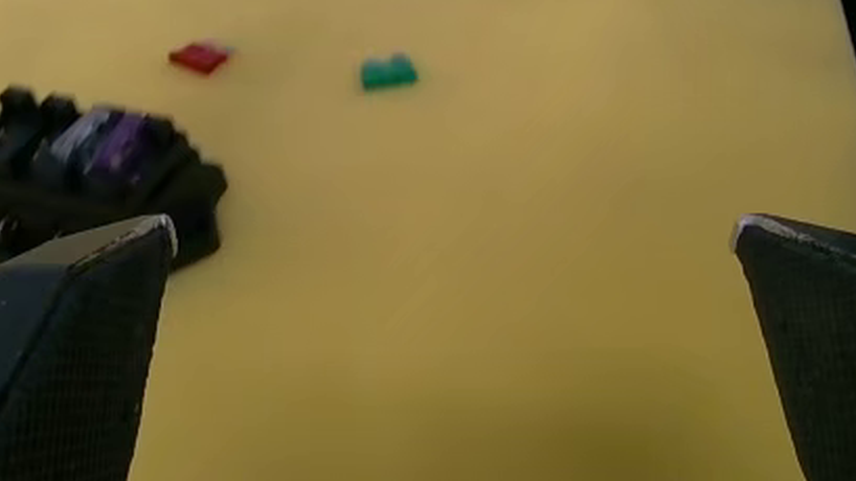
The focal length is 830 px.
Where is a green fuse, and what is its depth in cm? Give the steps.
Pixel: (379, 74)
Edge pixels: (360, 76), (414, 68)
Apparent size = √((414 - 360)² + (76 - 68)²) = 55 px
Physical size ≈ 1.8 cm
Distance from the camera = focal length · physical size / apparent size = 830 · 1.8 / 55 = 27.2 cm
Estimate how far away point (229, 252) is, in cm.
22.4
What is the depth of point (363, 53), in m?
0.293
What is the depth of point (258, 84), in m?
0.285
